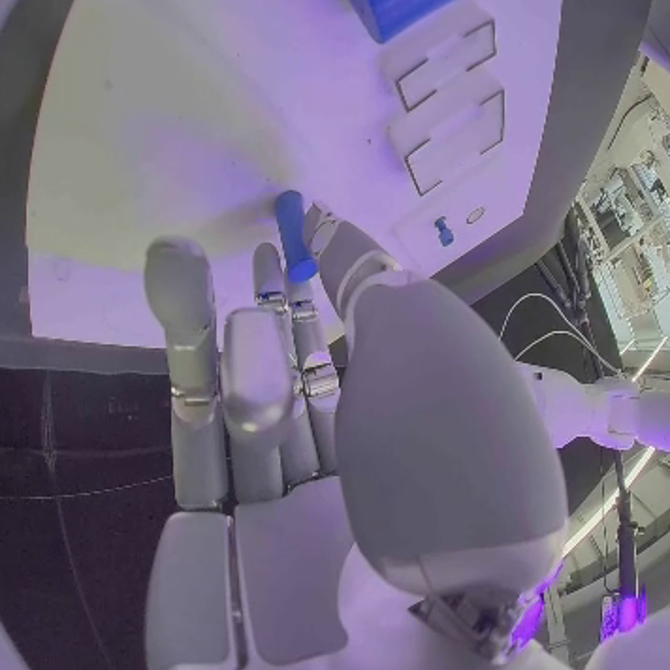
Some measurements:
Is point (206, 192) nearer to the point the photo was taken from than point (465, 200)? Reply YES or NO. YES
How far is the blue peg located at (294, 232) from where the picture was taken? around 5.0 inches
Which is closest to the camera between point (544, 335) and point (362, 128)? point (362, 128)
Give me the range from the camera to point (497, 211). around 9.7 inches
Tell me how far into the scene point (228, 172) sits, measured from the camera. around 4.7 inches
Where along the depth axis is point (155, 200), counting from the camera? around 4.5 inches
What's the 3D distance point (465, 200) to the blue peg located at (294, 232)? around 6.7 inches
